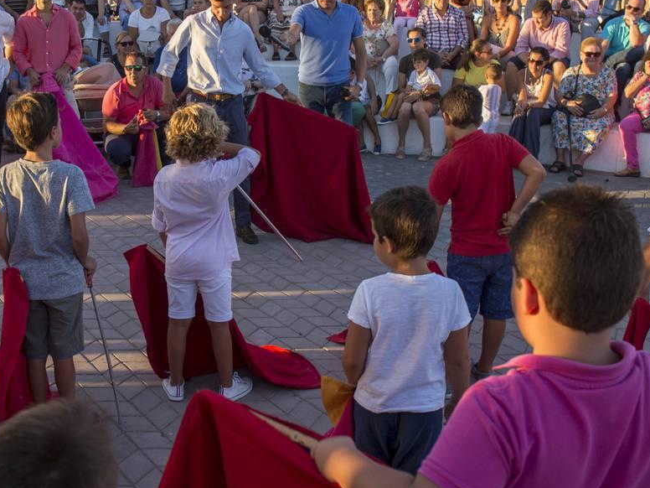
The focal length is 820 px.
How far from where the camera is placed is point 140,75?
9170 mm

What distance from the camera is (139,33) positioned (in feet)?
40.3

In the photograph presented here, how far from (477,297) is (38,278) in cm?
246

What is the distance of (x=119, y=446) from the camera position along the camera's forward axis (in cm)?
413

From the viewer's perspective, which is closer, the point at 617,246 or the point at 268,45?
the point at 617,246

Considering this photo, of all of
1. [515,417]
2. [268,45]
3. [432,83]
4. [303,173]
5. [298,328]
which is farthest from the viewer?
[268,45]

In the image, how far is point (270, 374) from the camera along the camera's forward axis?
15.9 feet

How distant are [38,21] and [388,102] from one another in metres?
5.02

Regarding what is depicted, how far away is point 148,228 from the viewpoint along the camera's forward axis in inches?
308

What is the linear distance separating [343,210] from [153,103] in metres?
3.04

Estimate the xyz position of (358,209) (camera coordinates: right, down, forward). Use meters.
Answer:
(0.31, -0.33, 7.73)

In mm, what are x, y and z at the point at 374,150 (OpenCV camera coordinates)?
(681, -1306, 11551)

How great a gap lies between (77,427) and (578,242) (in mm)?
1013

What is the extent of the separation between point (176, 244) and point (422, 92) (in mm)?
7489

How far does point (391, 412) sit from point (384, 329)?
1.19 ft

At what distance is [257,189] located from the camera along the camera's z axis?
7657 mm

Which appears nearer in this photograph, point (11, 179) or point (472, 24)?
point (11, 179)

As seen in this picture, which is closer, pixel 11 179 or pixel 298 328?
pixel 11 179

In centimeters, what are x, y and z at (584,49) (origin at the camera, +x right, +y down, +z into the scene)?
(313, -237, 1038)

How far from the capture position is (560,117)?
10548 mm

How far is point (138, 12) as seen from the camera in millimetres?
12240

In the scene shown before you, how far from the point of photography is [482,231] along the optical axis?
459 cm

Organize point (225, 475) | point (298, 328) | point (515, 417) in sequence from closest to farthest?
point (515, 417)
point (225, 475)
point (298, 328)
